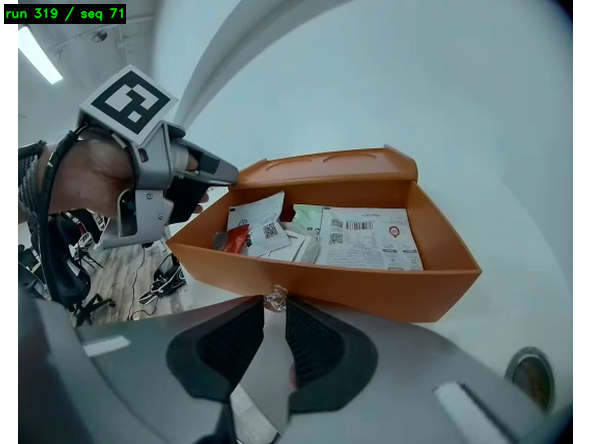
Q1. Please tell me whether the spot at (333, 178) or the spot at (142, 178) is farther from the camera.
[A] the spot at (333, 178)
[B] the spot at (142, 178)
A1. A

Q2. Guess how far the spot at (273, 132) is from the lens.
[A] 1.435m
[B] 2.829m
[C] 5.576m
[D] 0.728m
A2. D

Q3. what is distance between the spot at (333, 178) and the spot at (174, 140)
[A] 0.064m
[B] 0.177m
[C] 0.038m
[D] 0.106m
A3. B

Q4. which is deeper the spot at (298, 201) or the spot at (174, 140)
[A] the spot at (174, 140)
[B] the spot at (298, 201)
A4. B

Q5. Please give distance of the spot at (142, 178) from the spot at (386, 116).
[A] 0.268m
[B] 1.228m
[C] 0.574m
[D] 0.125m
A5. C

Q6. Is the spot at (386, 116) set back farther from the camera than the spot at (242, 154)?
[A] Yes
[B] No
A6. B

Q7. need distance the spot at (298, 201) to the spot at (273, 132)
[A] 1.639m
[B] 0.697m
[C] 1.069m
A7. B

